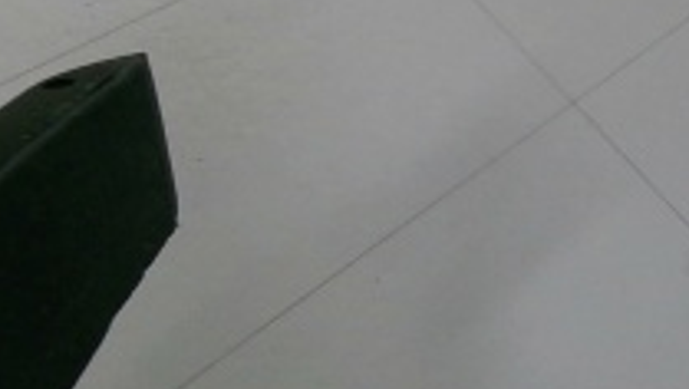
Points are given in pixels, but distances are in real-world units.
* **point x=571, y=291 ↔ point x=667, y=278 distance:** 2.8 cm
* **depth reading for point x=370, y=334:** 17.6 cm
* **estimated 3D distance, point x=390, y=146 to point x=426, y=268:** 3.6 cm
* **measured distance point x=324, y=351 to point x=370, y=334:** 1.1 cm
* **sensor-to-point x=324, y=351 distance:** 17.5 cm
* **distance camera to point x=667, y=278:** 18.2 cm
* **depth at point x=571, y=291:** 18.0 cm
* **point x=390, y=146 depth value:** 19.7 cm
